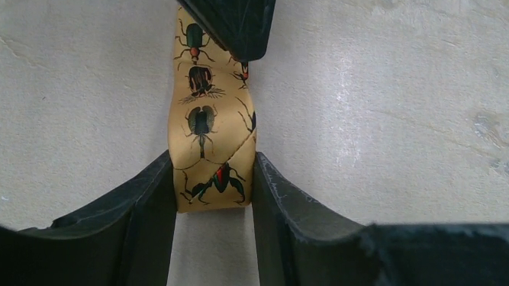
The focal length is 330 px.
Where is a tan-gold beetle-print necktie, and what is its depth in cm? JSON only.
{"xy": [212, 117], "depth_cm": 12.7}
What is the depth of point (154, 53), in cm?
17.9
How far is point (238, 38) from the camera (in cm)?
12.4
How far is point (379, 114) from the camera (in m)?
0.174
